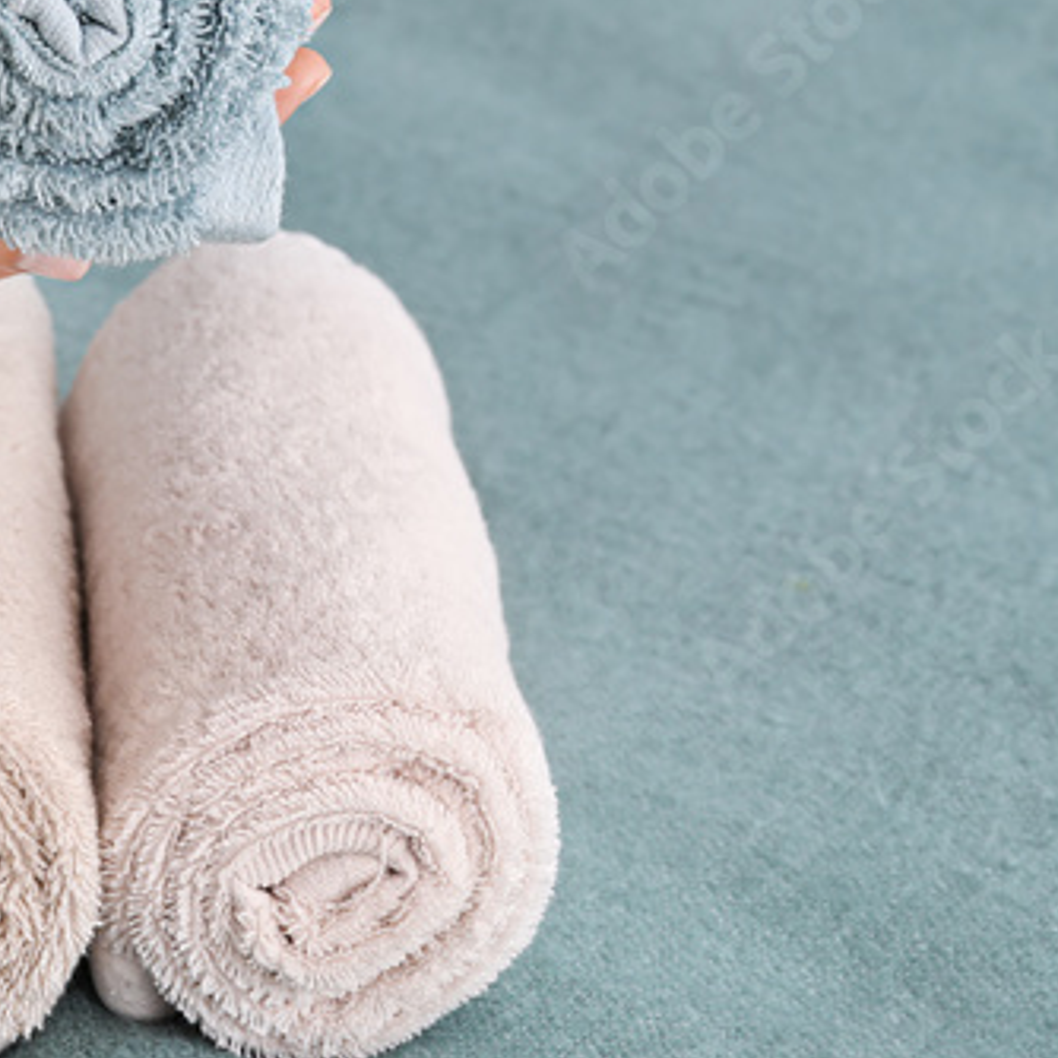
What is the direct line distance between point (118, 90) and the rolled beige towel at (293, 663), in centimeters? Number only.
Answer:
17.1
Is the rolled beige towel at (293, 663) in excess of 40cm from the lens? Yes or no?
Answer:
Yes
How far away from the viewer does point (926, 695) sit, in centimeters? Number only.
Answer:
116.6
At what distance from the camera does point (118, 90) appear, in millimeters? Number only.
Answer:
975
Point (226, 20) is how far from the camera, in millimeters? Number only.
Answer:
981
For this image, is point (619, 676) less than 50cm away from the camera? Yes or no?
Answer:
No
